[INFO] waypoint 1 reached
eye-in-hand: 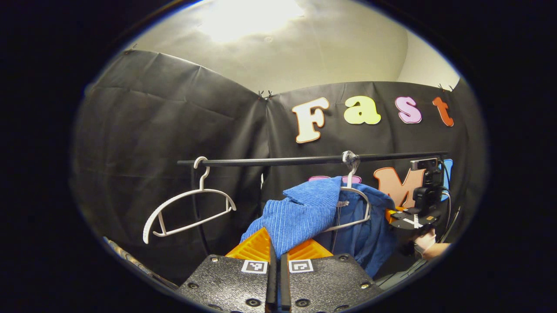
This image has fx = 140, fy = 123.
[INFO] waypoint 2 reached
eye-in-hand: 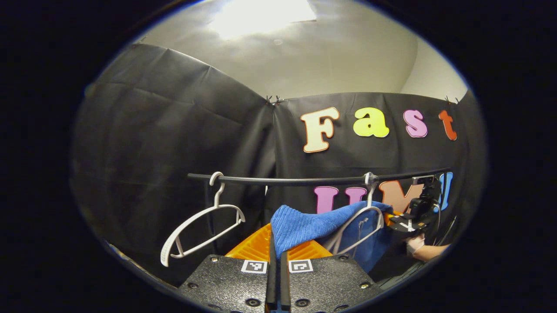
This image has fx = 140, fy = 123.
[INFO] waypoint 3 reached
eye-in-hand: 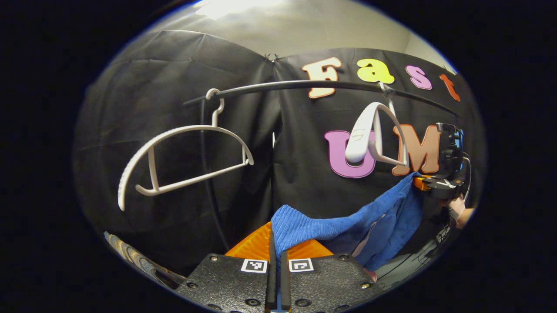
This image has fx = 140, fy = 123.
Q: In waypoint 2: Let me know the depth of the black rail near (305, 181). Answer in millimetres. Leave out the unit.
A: 274
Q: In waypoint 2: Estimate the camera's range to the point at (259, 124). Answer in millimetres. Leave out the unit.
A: 1002
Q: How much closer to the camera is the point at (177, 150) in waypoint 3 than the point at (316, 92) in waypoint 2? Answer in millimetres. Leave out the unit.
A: 711
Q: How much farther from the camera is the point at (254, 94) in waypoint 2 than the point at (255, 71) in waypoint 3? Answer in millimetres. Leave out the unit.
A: 175
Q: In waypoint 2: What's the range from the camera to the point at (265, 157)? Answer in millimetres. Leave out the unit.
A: 987
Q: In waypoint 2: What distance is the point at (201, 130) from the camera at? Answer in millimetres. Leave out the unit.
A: 546
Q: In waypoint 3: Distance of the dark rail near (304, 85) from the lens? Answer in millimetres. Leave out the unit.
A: 211
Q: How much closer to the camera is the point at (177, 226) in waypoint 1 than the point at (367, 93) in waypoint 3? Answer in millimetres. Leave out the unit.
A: 174
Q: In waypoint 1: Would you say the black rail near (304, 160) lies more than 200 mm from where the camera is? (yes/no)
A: Yes.
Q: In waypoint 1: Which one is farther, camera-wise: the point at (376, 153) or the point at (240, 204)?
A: point at (240, 204)
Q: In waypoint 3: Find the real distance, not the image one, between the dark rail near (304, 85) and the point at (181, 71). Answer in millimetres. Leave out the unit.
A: 531
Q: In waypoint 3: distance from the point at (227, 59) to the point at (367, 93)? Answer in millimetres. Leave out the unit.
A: 830
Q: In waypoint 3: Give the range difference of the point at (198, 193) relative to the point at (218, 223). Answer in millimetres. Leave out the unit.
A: 216
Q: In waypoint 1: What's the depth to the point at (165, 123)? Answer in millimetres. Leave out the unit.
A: 424
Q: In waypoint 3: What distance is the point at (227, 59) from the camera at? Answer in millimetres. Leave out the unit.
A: 560
